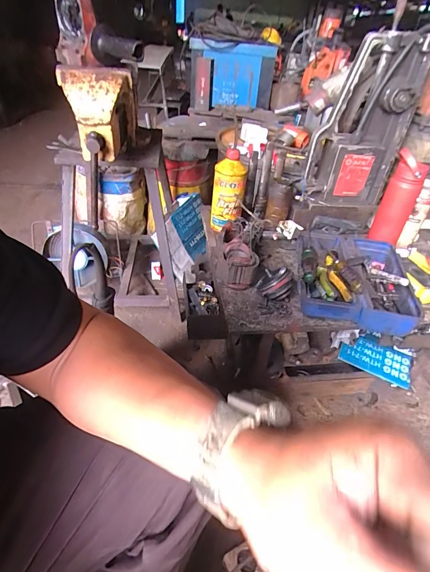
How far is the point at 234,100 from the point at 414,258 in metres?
1.894

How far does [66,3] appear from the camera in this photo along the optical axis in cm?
66.5

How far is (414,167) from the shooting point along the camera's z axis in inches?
31.75

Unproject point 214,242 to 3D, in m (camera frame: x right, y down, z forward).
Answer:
(-0.002, -0.122, 0.951)

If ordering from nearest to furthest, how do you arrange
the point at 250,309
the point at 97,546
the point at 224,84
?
the point at 97,546, the point at 250,309, the point at 224,84

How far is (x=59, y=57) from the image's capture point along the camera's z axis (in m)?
0.695

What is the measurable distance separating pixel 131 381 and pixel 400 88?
0.971 meters

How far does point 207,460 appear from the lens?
7.63 inches

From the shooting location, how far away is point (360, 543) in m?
0.123

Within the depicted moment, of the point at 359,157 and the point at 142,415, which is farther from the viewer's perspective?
the point at 359,157

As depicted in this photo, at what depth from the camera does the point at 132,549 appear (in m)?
0.339

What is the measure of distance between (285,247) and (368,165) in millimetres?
320

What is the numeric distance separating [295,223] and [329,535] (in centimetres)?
89.4

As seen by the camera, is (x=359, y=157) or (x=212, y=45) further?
(x=212, y=45)

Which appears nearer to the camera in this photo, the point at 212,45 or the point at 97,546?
the point at 97,546

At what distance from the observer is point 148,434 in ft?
0.800

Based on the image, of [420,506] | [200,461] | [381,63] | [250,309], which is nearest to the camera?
[420,506]

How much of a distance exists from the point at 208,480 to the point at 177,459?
0.121ft

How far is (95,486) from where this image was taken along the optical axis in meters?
0.310

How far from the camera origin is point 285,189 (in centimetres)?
93.3

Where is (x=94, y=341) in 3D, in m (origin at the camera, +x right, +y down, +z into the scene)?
(-0.107, 0.049, 0.301)

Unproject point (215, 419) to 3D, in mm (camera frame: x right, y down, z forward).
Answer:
(0, 81, 206)

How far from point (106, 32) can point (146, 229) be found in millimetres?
824
